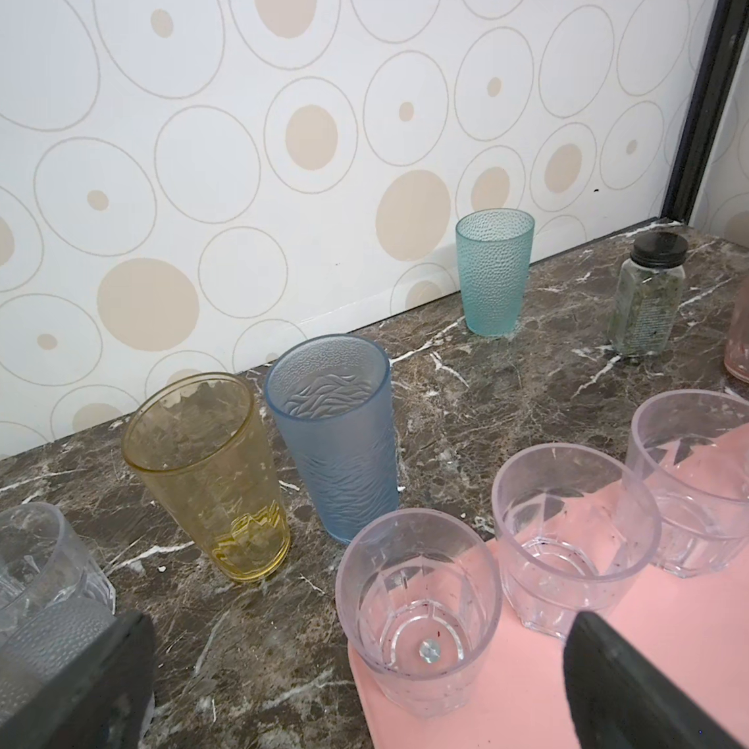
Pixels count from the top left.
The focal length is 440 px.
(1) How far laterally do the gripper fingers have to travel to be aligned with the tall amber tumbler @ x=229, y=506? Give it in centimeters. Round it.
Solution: Probably 8 centimeters to the left.
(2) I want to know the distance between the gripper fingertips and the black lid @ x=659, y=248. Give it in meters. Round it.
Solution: roughly 0.43 meters
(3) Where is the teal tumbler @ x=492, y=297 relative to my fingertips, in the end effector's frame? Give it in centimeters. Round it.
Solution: Shift 15 centimeters to the right, 5 centimeters down and 41 centimeters forward.
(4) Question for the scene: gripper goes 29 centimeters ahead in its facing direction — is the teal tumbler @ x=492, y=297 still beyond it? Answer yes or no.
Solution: yes
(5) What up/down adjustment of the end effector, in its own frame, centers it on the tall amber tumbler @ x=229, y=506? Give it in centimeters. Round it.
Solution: Go 10 centimeters down.
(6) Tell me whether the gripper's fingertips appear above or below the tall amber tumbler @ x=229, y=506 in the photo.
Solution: In the photo, the gripper's fingertips are below the tall amber tumbler @ x=229, y=506.
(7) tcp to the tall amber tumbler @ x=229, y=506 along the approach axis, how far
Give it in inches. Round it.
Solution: 6 inches forward.
